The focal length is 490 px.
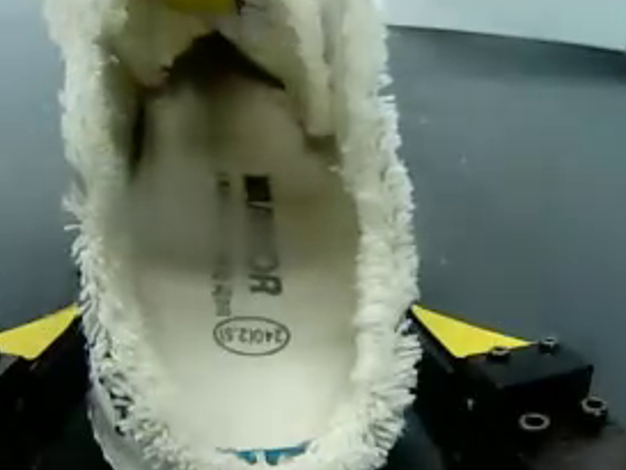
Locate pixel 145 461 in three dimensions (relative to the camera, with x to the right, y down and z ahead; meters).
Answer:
(-0.028, 0.043, 0.078)

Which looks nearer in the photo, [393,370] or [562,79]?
[393,370]

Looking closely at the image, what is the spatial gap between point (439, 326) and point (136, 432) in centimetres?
6.6

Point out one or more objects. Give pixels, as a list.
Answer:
- shoe tongue (189, 28)

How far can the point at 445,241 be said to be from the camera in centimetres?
17.8

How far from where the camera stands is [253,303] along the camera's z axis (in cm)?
12.1

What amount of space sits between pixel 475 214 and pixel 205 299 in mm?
119

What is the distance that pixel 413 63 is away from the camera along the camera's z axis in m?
0.295

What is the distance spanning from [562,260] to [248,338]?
131 mm

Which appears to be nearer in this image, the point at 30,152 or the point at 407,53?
the point at 30,152

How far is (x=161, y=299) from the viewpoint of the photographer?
0.118 m

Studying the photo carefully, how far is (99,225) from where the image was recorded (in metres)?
0.094

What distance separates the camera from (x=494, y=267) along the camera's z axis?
0.559 feet

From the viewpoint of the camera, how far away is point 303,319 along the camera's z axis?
11.9 centimetres

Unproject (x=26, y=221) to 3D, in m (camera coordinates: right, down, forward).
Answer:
(-0.102, -0.002, 0.153)

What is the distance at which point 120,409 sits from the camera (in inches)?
3.09

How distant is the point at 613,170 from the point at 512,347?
19.6 centimetres

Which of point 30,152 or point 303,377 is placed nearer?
point 303,377
